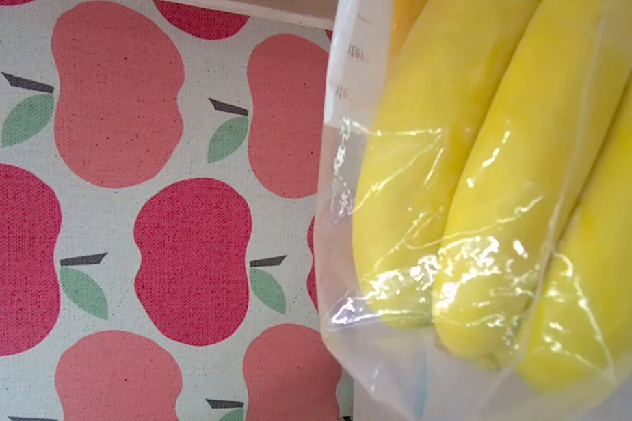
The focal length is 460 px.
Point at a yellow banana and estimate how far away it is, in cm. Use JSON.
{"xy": [573, 59], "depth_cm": 10.8}
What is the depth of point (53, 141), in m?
0.504
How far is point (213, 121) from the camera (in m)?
0.556
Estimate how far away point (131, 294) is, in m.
0.542
